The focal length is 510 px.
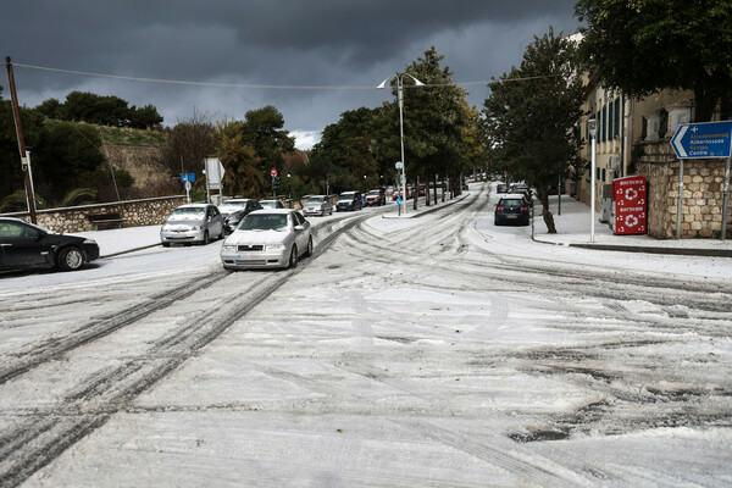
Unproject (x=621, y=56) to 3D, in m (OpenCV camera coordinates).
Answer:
(8.05, -5.89, 16.06)

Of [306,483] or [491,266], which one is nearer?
[306,483]

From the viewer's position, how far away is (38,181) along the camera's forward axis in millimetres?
39656

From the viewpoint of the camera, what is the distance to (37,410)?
4859 mm

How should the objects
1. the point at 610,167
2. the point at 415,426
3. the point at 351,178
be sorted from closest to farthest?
the point at 415,426, the point at 610,167, the point at 351,178

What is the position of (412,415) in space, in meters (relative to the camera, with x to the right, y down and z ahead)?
(0.43, 1.55, 4.62)

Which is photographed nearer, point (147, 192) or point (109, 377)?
point (109, 377)

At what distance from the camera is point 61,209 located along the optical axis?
1069 inches

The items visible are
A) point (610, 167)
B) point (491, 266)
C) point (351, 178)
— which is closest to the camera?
point (491, 266)

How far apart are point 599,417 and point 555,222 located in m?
21.4

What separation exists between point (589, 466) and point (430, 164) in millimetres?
37447

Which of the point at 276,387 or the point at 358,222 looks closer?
the point at 276,387

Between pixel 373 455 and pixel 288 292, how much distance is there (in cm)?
658

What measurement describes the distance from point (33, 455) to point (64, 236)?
11.6 metres

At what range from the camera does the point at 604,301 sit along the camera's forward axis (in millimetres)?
8812

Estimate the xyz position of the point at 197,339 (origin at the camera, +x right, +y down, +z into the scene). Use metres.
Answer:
(-2.37, 1.34, 7.14)

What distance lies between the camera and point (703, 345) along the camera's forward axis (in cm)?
634

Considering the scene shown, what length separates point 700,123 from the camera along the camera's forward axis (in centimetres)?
1475

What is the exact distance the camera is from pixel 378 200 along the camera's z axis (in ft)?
181

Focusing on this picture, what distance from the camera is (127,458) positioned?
13.0 feet

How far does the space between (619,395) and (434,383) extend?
1.78 metres

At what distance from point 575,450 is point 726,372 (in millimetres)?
2663

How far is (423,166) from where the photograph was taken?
39.7 metres
